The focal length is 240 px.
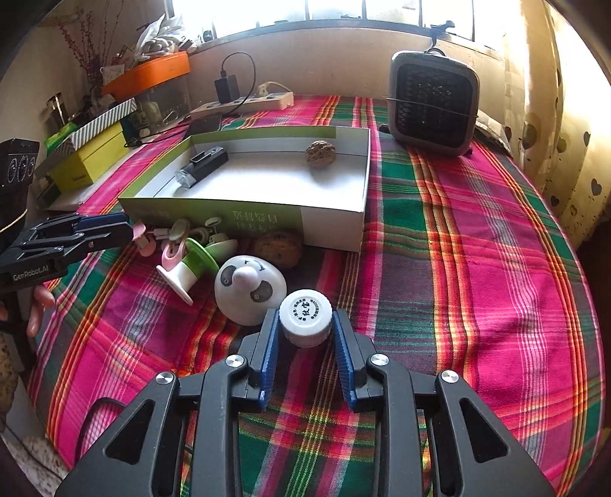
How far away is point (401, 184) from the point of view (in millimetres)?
208

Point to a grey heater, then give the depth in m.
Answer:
[433,103], 0.202 m

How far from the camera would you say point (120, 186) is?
0.939 ft

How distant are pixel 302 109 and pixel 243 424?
0.484m

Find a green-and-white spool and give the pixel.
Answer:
(191, 267)

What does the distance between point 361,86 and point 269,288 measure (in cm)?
58.2

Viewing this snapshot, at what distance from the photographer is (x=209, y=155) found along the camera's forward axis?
0.784ft

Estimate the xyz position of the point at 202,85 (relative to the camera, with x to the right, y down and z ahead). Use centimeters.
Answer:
(-30.6, -51.4, 51.7)

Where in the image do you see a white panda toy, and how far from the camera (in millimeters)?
[248,290], 122 millimeters

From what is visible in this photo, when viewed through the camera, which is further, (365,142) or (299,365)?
(365,142)

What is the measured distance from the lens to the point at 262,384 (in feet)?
0.235

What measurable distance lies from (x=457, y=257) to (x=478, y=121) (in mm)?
346

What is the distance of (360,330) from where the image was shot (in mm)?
123

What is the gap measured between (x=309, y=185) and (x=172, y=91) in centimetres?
61.9

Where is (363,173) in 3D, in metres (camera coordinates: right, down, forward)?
(0.059, -0.082, 0.218)

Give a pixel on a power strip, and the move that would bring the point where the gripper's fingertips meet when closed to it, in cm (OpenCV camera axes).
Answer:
(248,105), offset (-12.0, -35.7, 28.7)

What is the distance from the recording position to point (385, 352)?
112 mm

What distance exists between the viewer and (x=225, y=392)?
62 millimetres

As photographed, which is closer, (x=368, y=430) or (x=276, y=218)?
(x=368, y=430)

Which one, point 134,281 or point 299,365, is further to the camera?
point 134,281

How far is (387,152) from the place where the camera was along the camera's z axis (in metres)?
0.251

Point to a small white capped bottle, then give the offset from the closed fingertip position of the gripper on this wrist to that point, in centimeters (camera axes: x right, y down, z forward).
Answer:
[305,306], offset (0.0, -1.2, -1.4)
